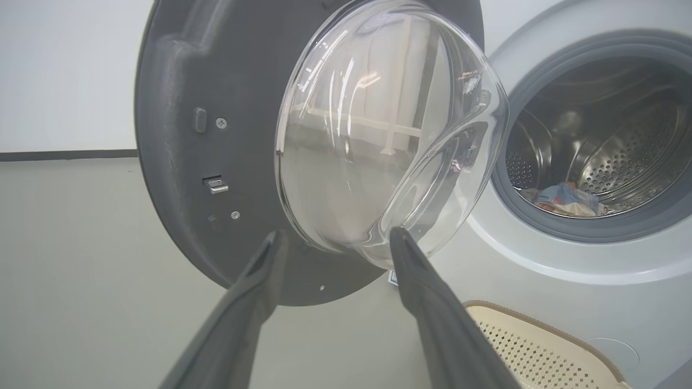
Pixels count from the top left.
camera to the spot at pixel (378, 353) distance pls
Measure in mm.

578 mm

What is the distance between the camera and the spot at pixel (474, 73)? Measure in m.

0.294 m

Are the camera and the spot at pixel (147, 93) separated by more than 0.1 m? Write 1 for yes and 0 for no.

1

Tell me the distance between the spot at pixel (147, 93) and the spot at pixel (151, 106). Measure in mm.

8 mm

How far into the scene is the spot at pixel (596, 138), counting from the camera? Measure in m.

0.669 m

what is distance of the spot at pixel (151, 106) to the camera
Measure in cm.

16.2 cm

